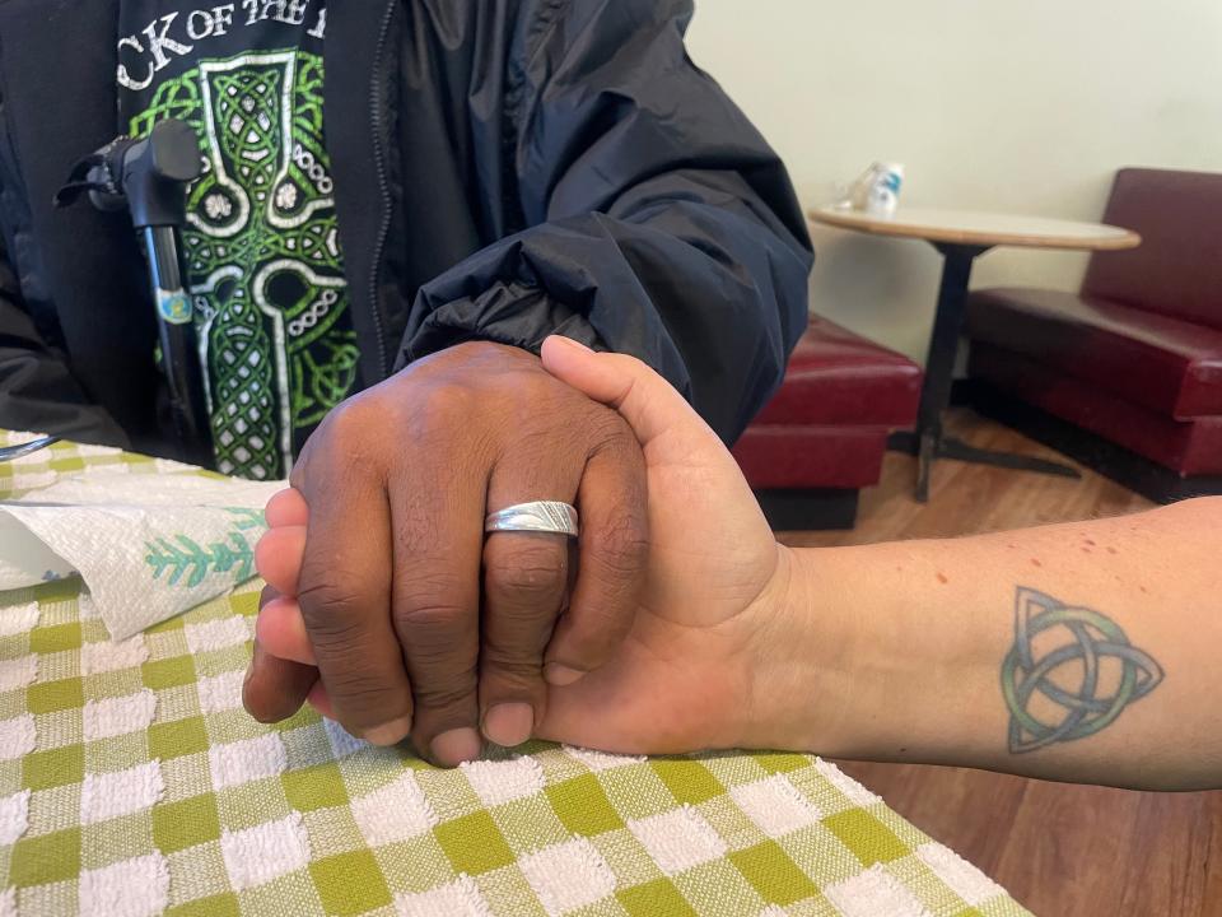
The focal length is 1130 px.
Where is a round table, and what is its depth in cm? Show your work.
Location: (954, 305)
Opposite edges: (928, 498), (982, 213)
Apparent size = sqrt((982 - 928)^2 + (498 - 213)^2) = 290 px
Real size: about 61.0 cm
Depth = focal length * real size / apparent size = 1130 * 61.0 / 290 = 237.7 cm
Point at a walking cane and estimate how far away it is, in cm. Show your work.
Location: (159, 236)
Opposite edges: (134, 139), (203, 465)
Apparent size = sqrt((203 - 134)^2 + (465 - 139)^2) = 333 px
Real size: about 28.7 cm
Depth = focal length * real size / apparent size = 1130 * 28.7 / 333 = 97.4 cm
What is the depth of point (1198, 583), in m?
0.703
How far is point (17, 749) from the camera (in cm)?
60.2
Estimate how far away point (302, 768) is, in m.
0.601
